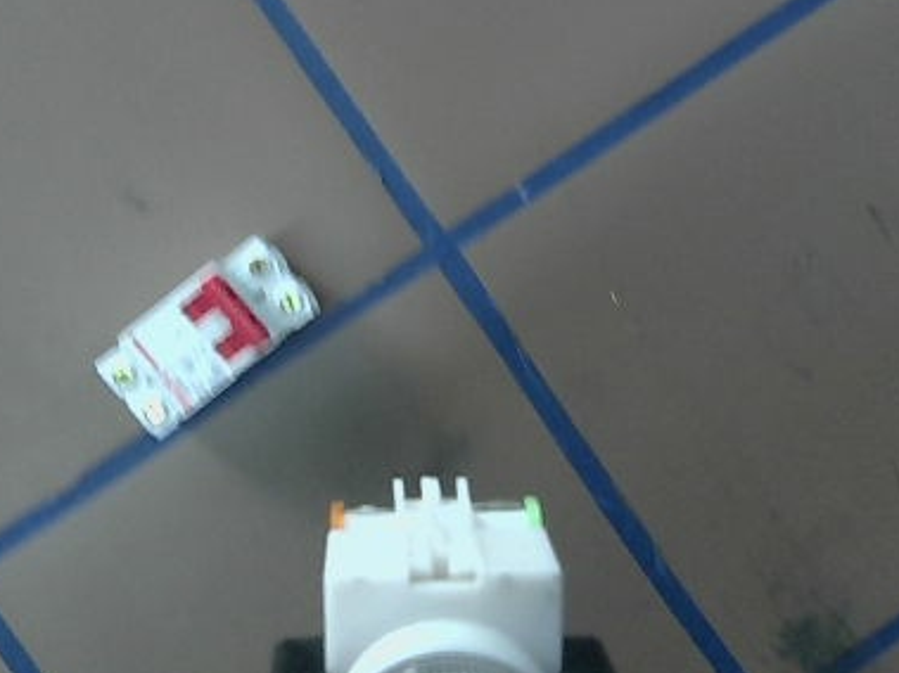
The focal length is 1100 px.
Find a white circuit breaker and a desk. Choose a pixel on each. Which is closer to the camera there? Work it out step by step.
White circuit breaker: pixel (207, 332), depth: about 37.8 cm
Desk: pixel (724, 29), depth: about 44.7 cm
Depths: 37.8 < 44.7
Closer to the camera: white circuit breaker
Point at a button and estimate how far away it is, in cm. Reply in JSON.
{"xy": [444, 652], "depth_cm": 13.1}
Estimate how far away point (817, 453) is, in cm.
45.3
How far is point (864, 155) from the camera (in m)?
0.45
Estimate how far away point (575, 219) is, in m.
0.45
